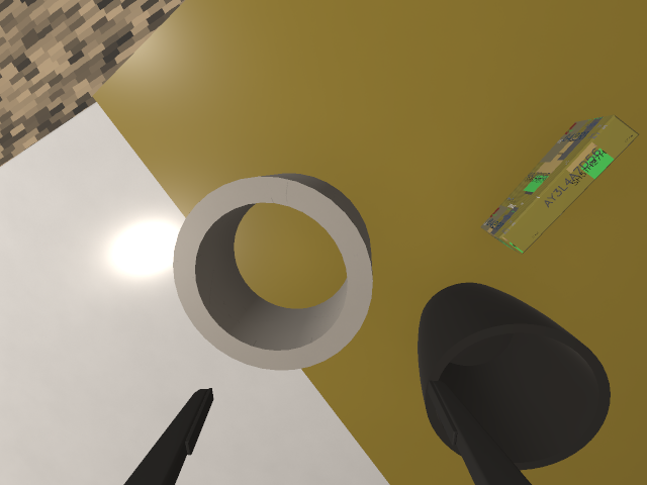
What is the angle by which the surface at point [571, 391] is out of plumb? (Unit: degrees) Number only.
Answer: 3
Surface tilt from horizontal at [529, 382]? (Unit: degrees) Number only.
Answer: 82
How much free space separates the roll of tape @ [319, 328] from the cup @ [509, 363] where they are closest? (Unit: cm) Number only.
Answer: 3.2
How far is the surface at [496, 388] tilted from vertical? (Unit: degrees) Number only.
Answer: 9
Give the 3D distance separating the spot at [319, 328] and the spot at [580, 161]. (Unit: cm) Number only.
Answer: 14.5
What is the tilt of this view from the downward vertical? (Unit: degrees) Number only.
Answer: 16
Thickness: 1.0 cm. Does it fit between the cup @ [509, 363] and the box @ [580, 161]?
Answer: Yes.
